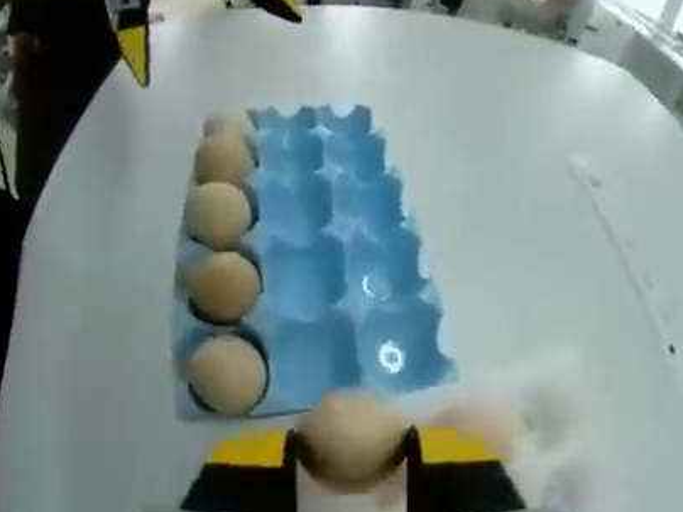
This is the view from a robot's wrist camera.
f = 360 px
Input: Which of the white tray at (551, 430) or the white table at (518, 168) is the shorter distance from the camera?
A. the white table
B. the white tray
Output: B. the white tray
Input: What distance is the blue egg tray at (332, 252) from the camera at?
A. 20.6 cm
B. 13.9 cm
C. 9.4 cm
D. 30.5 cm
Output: A. 20.6 cm
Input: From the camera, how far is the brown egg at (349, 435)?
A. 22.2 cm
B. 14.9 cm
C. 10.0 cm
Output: C. 10.0 cm
